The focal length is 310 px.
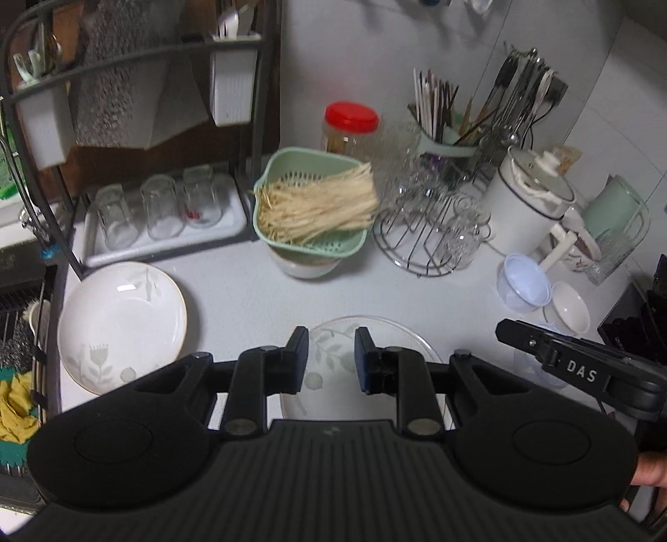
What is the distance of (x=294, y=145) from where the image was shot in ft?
1.823

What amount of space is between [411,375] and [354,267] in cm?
39.6

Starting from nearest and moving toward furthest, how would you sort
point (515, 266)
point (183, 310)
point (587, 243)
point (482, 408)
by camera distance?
point (482, 408) < point (183, 310) < point (515, 266) < point (587, 243)

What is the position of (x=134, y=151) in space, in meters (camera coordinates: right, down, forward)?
(-0.282, -0.156, 0.357)

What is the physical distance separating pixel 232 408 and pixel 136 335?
35.1 centimetres

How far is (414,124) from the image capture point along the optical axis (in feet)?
1.754

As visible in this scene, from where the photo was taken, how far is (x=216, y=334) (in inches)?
14.35

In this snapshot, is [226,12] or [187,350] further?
[187,350]

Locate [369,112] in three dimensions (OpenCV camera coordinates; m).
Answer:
(0.061, -0.257, 0.493)

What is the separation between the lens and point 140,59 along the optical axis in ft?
0.677

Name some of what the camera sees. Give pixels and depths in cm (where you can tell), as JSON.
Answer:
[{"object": "wire rack", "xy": [424, 250]}, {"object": "floral plate", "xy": [396, 338], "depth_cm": 36.7}, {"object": "white desk", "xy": [233, 301], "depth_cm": 40.0}, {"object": "green colander", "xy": [312, 245], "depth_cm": 39.1}, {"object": "white bowl", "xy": [303, 269], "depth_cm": 38.8}]

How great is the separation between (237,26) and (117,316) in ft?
1.229

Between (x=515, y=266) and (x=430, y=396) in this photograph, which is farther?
(x=515, y=266)

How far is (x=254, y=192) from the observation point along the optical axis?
1.216 ft

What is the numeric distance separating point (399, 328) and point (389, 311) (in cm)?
7.2

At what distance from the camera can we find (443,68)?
526mm

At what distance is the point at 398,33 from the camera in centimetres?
43.9

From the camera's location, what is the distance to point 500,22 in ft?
1.499
